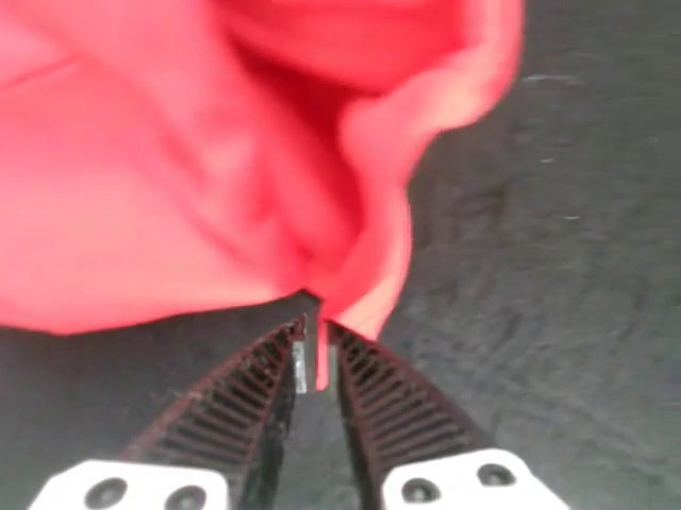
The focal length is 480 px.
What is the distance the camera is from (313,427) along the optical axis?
0.605 ft

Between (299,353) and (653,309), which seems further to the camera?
(653,309)

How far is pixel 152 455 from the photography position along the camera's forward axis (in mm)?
83

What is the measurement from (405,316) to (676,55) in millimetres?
123

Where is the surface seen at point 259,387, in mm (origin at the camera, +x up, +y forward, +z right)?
(-30, 103, -16)

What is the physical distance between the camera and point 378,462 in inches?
3.24

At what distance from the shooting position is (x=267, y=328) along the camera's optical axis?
17.0cm

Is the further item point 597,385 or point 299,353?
point 597,385

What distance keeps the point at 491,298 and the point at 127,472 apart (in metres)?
0.13

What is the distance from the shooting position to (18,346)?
7.15 inches

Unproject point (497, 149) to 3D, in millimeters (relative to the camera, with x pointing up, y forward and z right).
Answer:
(33, 163, 55)

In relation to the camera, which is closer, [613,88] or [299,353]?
[299,353]

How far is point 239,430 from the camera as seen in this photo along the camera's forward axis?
90 millimetres

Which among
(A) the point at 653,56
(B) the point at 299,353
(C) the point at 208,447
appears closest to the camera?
(C) the point at 208,447

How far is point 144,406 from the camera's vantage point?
18.5cm

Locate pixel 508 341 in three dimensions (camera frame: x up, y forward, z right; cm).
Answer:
(-3.4, 17.7, 6.3)

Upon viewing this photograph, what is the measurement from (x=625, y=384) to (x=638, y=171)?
0.257 feet

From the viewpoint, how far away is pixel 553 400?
18.1 cm

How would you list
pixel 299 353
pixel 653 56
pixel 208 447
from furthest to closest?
pixel 653 56
pixel 299 353
pixel 208 447

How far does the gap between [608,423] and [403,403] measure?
12.9 cm

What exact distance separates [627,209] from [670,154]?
0.02m

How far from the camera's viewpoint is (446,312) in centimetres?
17.5
